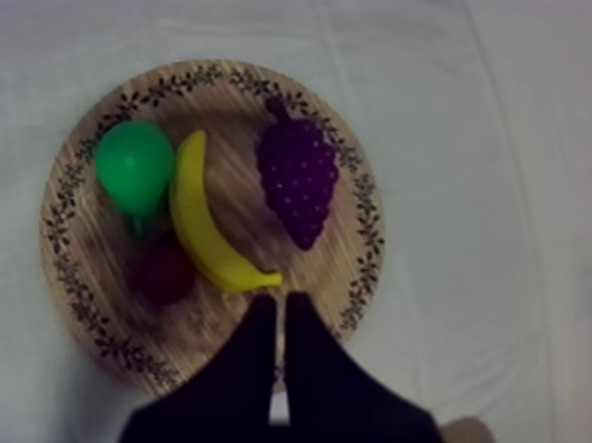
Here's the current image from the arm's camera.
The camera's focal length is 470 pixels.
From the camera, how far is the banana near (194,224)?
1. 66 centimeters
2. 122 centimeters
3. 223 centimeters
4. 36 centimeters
4
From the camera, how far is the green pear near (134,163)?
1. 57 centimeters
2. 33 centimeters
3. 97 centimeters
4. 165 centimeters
2
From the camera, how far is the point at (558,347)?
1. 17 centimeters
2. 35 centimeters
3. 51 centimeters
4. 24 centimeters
3
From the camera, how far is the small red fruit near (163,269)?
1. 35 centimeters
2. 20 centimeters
1
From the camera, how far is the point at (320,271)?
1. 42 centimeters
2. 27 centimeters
1
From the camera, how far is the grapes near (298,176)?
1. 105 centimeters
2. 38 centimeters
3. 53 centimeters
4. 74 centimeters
2
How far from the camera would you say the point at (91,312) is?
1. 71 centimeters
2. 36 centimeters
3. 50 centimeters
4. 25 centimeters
2
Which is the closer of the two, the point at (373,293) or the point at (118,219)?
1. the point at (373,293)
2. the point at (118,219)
2
